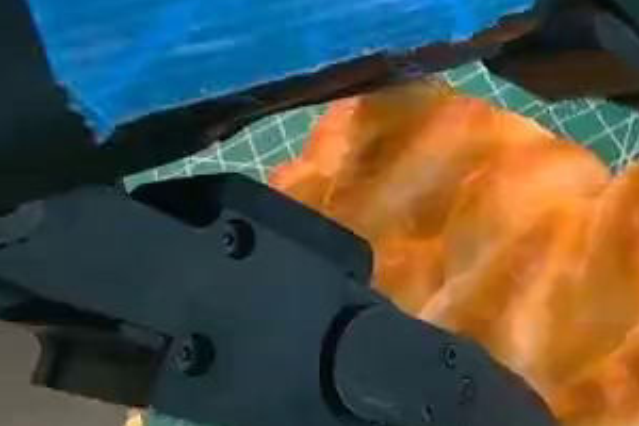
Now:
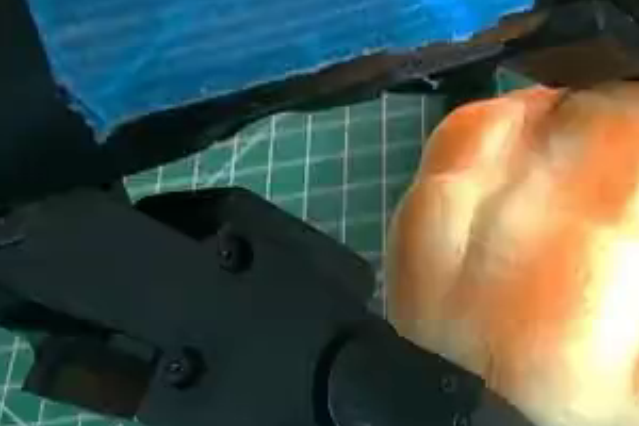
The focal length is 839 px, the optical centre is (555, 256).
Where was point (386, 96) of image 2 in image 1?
out of view
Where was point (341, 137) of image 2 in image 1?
out of view
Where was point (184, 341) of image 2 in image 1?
on the gripper
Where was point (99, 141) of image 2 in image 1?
on the gripper
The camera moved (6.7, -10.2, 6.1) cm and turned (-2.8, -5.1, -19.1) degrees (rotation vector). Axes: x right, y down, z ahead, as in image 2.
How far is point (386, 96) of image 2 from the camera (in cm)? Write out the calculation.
In image 1: out of view, so can't triangulate
Estimated depth ~ 21.5 cm
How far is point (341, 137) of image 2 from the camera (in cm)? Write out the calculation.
In image 1: out of view, so can't triangulate
Estimated depth ~ 21.0 cm
